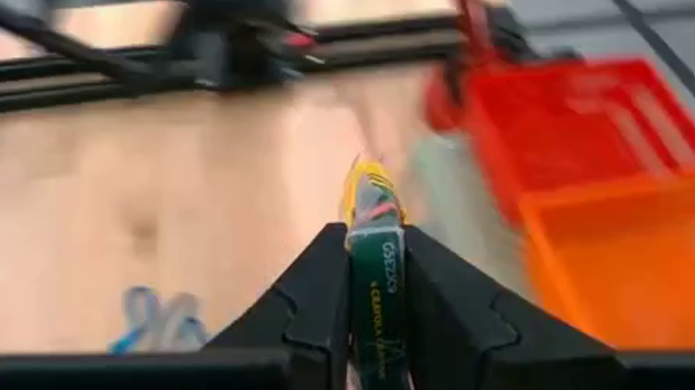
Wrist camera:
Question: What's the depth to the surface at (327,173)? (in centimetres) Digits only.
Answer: 57.9

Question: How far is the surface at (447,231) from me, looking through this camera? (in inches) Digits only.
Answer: 14.7

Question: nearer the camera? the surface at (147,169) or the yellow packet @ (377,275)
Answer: yellow packet @ (377,275)

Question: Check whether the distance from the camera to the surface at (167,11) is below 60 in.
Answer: Yes

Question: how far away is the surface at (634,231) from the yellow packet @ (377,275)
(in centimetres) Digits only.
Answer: 34.3

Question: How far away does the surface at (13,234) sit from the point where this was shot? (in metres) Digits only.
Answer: 0.516

